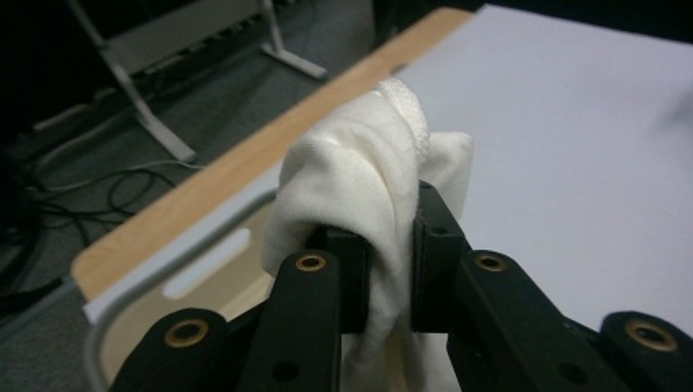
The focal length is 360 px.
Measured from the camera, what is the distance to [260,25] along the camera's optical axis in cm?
218.8

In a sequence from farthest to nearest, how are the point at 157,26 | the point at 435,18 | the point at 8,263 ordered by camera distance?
the point at 157,26
the point at 8,263
the point at 435,18

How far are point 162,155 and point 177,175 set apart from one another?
166 millimetres

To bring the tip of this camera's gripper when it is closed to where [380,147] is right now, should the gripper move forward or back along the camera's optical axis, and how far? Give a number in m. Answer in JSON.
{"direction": "back", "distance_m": 0.023}

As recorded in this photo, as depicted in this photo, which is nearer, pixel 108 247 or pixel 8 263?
pixel 108 247

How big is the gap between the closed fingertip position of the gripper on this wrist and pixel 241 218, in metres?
0.223

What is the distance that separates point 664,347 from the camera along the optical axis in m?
0.056

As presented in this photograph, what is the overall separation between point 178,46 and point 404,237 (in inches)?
69.49

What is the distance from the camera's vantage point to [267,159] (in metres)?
0.482

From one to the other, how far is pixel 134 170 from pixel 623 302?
163.7 centimetres

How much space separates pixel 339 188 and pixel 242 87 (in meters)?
1.830

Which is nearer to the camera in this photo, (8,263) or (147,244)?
(147,244)

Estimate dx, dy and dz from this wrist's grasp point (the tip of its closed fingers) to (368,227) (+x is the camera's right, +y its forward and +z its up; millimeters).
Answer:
(-4, -29, 0)

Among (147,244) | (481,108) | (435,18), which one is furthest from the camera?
(435,18)

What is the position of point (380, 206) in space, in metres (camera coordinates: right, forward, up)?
(0.008, 0.087, -0.002)

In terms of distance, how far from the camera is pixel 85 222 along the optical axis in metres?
1.327

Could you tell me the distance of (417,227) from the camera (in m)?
0.088

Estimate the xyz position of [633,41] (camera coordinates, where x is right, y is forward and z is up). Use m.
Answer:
(0.442, 0.543, 0.239)

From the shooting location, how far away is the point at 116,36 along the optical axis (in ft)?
4.440

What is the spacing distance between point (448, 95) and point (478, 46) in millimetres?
146

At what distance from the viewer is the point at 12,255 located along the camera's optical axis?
1249 millimetres

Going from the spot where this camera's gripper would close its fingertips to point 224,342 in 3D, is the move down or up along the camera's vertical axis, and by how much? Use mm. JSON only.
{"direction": "down", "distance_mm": 17}

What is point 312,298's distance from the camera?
0.212 feet

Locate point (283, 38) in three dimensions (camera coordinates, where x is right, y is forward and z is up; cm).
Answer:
(-36.4, 203.8, 91.1)

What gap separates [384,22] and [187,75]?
108.0cm

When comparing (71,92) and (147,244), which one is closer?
(147,244)

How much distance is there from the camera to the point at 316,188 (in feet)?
0.296
